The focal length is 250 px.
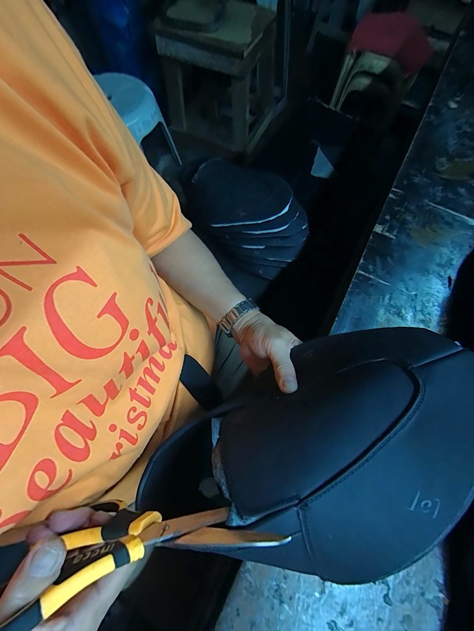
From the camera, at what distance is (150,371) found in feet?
0.823

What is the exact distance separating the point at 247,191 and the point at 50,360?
1.568 ft

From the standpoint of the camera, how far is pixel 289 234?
20.61 inches

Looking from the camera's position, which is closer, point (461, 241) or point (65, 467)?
point (65, 467)

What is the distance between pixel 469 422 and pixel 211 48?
1.451 metres

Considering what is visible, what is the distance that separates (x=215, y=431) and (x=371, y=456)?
12.1cm

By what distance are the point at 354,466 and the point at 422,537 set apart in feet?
0.165

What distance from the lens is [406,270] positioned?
1.151 feet

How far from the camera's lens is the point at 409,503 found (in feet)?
0.469

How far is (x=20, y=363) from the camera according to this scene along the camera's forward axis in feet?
0.468

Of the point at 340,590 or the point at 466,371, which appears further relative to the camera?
the point at 340,590

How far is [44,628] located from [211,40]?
4.974 feet

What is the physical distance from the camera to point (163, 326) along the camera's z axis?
0.234 metres

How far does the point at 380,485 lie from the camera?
0.492ft

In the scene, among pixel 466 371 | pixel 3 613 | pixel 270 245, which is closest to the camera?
pixel 3 613

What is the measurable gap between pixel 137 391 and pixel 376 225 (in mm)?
400

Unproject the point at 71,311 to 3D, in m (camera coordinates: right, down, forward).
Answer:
(-0.102, -0.002, 0.162)

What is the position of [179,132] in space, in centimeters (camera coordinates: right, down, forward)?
(-30.4, -97.9, 142.1)

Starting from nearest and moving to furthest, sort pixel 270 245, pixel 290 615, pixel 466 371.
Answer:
pixel 466 371
pixel 290 615
pixel 270 245

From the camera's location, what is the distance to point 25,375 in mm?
151

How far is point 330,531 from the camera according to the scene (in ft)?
0.498

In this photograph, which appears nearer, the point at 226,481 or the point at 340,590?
the point at 226,481

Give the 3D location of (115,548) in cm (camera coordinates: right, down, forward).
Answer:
(-7.6, 14.7, 15.6)
